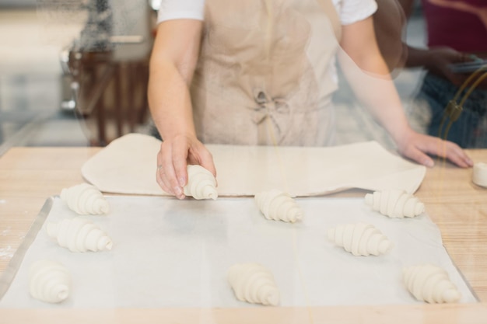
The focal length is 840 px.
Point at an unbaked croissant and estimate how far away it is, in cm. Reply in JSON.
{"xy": [78, 235], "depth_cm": 141.8}
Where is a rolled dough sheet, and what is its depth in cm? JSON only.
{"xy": [258, 168], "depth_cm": 168.4}
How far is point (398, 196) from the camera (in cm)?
155.2
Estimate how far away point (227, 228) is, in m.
1.504
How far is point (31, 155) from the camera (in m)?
1.757
